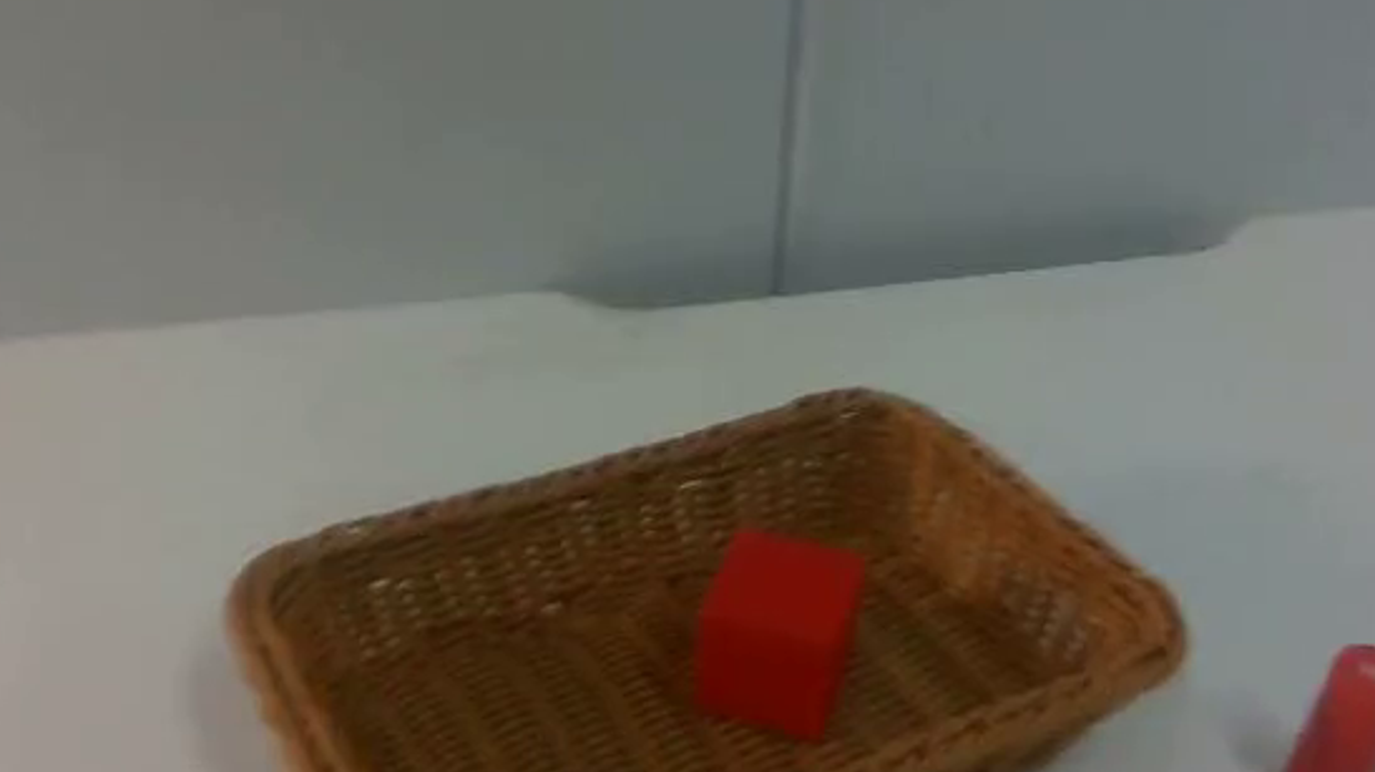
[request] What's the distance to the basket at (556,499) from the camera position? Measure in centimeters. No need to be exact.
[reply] Somewhere near 58 cm.
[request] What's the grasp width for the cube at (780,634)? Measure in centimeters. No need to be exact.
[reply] I'd estimate 5 cm.
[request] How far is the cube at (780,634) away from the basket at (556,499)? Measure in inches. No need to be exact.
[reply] Around 4 in.
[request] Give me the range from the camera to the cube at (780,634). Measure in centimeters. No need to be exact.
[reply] It's 52 cm away.
